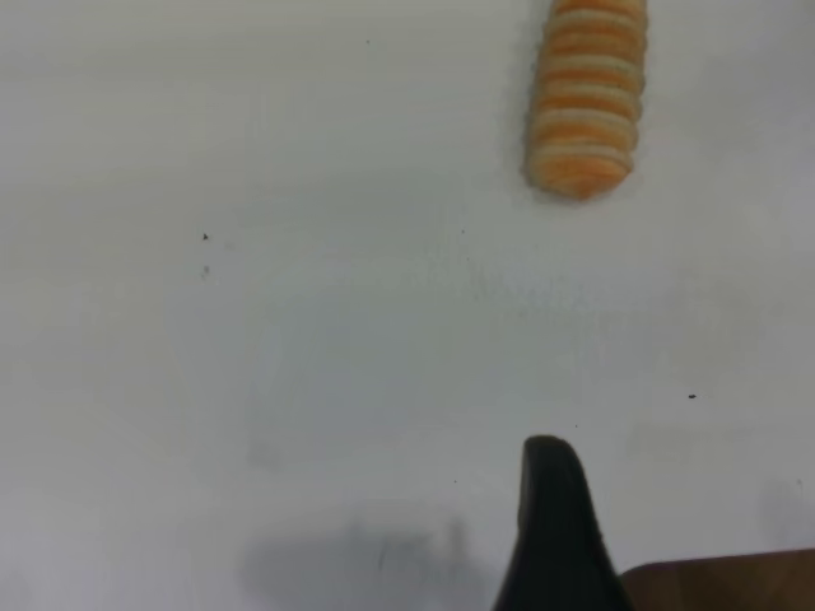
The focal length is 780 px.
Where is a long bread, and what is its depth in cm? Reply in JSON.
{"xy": [585, 93], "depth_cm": 45.0}
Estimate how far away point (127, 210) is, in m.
0.470
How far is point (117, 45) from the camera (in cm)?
49.8
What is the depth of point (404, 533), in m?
0.425
